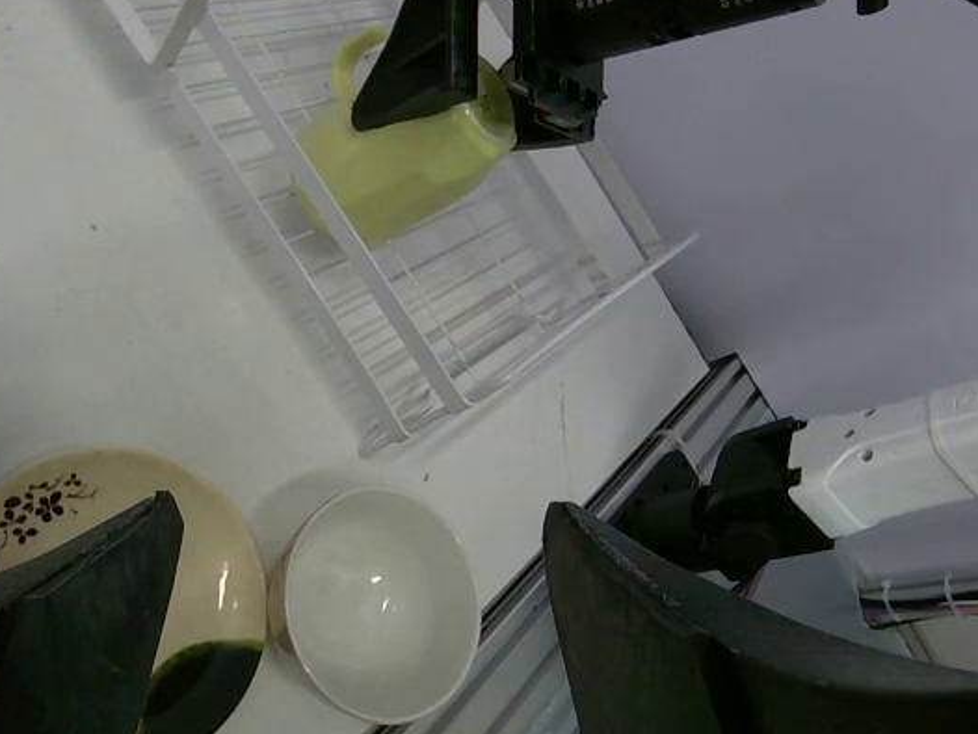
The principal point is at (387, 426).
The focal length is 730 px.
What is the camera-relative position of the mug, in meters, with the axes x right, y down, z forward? (0.003, -0.135, 0.391)
